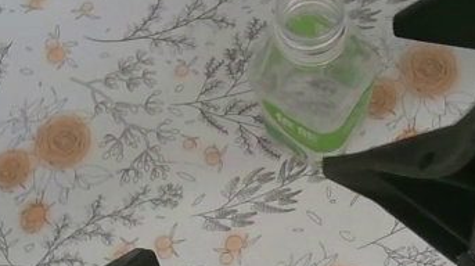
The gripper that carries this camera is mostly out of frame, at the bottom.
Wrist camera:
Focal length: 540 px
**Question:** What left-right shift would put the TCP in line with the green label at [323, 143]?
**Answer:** It comes to 1 centimetre to the right.

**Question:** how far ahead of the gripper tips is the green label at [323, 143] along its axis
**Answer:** Estimated 13 centimetres.

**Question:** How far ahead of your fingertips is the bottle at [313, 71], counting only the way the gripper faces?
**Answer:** 12 centimetres from the fingertips.

